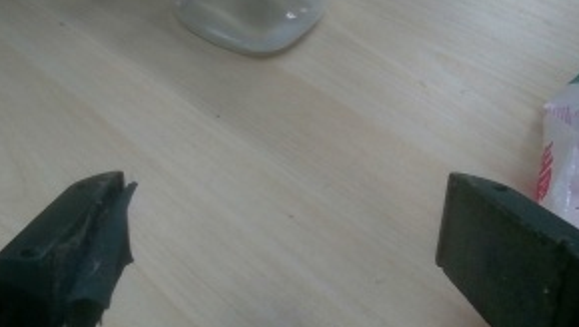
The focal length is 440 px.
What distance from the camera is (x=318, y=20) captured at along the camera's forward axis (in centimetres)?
24.3

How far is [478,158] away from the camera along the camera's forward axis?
197mm

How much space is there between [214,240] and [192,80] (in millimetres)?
85

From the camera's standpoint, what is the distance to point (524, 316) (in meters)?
0.079

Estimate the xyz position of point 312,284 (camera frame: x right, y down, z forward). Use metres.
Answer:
(0.008, 0.042, 0.152)

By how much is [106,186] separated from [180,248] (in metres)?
0.074

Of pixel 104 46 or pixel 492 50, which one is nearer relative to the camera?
pixel 104 46

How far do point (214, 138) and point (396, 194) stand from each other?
78mm

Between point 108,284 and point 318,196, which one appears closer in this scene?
point 108,284

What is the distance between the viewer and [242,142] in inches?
7.31

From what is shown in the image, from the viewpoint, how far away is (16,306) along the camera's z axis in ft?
0.196

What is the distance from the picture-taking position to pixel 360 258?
0.527ft

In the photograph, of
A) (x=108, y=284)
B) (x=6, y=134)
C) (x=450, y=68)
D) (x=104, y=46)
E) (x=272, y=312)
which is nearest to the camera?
(x=108, y=284)

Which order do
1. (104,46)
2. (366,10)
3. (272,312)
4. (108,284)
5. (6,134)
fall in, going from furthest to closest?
(366,10) → (104,46) → (6,134) → (272,312) → (108,284)

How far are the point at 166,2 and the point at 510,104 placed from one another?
0.612 feet

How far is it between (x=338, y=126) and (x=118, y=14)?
13.5cm

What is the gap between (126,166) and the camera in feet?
0.560

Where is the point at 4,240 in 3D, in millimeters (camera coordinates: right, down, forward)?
(-102, 28, 145)

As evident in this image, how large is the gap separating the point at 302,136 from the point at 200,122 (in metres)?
0.045

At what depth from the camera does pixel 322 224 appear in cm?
16.7

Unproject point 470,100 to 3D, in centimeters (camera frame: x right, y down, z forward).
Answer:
(8.6, -3.0, 21.9)

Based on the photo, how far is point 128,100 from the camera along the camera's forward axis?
192mm

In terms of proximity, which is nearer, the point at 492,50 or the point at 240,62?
the point at 240,62
